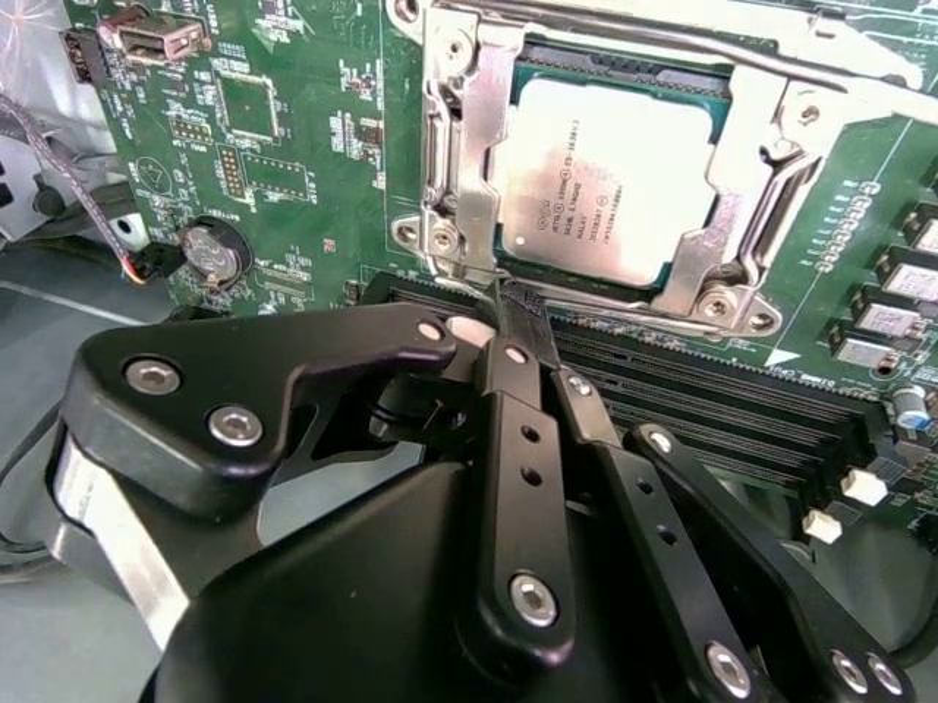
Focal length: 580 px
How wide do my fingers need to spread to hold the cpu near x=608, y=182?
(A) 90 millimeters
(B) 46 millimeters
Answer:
B
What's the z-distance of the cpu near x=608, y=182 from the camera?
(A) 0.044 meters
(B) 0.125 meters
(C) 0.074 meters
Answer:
B
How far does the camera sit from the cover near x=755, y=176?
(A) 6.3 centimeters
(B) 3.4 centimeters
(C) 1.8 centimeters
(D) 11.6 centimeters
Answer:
D
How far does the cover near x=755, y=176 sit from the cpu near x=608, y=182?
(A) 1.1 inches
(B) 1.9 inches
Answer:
A
